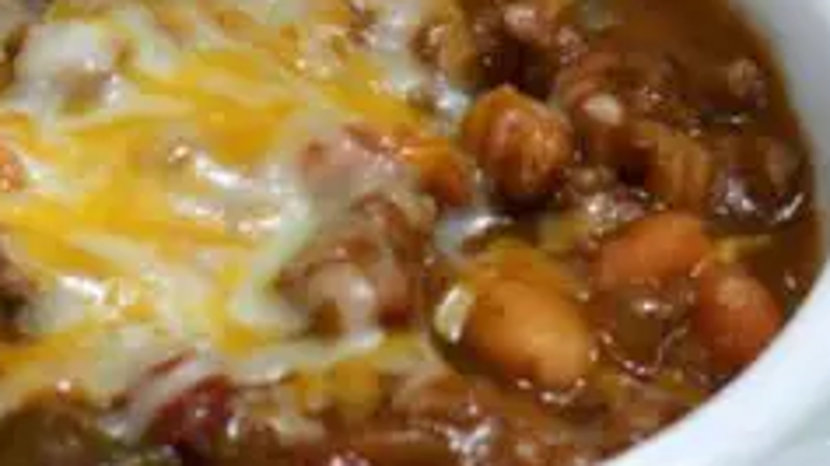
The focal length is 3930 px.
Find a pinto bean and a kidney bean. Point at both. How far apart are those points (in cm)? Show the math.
Pinto bean: pixel (530, 334), depth ≈ 34.4 cm
Kidney bean: pixel (520, 145), depth ≈ 36.3 cm
Offset in the image plane ≈ 1.7 cm
Depth offset = 36.3 − 34.4 = 1.9 cm
Straight-line distance = √(offset in the image plane² + depth offset²) = √(1.7² + 1.9²) = 2.5 cm
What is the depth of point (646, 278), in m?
0.356
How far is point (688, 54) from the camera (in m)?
0.389
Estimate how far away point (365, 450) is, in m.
0.328
